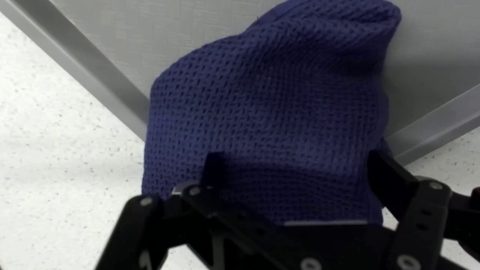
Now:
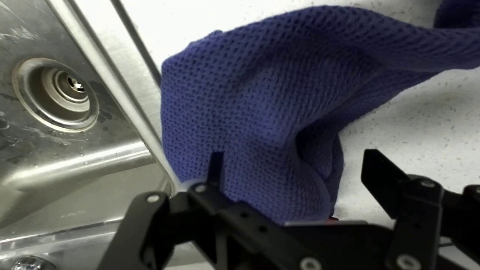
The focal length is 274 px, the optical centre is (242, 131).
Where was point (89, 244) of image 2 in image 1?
out of view
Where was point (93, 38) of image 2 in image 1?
out of view
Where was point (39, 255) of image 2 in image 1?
out of view
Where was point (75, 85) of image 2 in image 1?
out of view
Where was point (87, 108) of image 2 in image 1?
out of view
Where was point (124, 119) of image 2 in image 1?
out of view
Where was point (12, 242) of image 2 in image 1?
out of view
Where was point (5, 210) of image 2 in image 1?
out of view
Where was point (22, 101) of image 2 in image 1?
out of view
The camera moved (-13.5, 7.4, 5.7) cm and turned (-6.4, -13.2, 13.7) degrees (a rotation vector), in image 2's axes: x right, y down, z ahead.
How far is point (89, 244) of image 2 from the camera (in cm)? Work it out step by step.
Match in image 1: out of view, so can't triangulate
Depth by eye ≈ 35.0 cm
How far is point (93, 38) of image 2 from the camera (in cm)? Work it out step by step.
Match in image 1: out of view, so can't triangulate
Depth by eye ≈ 19.9 cm
